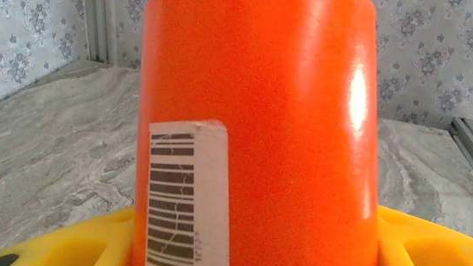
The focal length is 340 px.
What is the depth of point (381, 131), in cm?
56.9
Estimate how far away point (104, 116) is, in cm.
49.9
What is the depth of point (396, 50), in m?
0.624
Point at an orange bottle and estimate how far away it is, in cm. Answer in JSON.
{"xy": [256, 196], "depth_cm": 5.5}
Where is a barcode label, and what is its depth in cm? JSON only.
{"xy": [187, 237], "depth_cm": 5.6}
